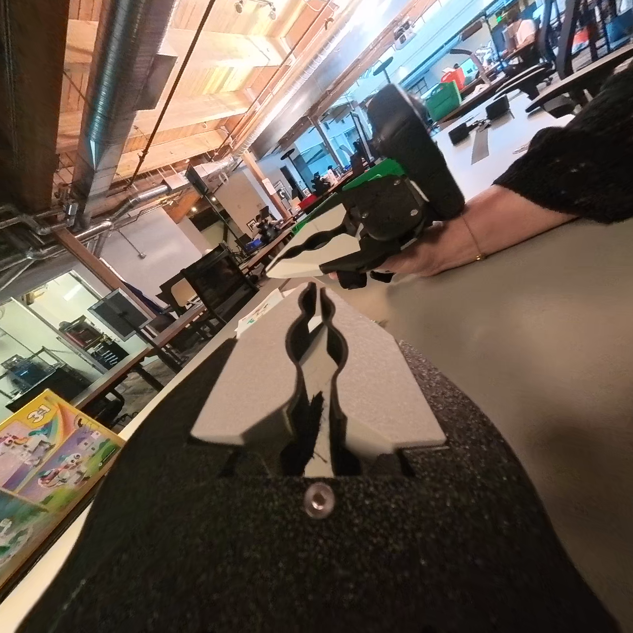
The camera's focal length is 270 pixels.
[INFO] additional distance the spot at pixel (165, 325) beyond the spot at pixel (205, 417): 470 cm.
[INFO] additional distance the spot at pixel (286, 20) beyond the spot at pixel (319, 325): 432 cm.
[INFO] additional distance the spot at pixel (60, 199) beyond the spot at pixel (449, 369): 373 cm.
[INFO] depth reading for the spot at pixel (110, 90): 248 cm.
